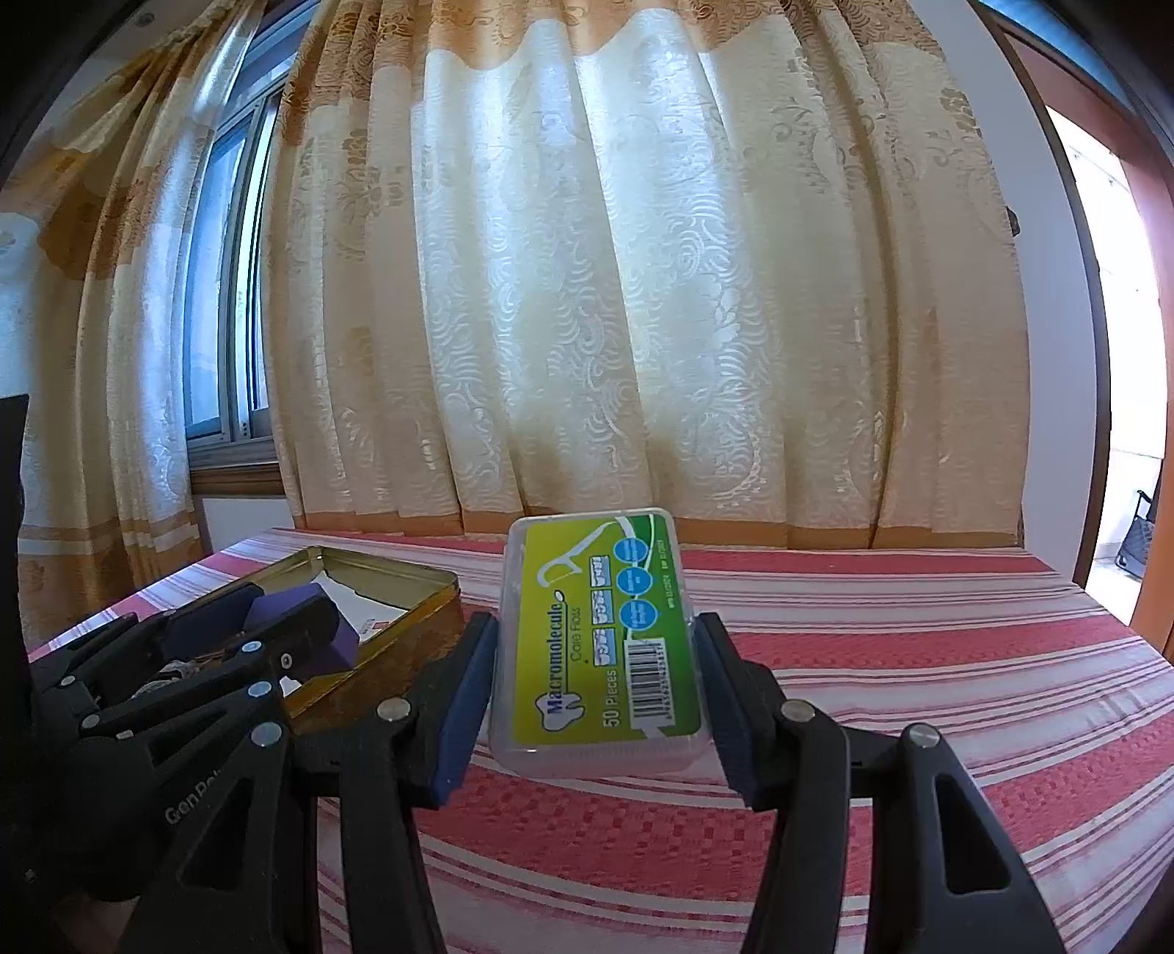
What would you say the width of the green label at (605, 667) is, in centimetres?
4.3 cm
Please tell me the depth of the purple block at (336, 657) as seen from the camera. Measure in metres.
0.151 m
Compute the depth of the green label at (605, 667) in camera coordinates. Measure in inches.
4.1 in
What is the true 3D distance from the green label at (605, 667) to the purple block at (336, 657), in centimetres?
11.7 cm
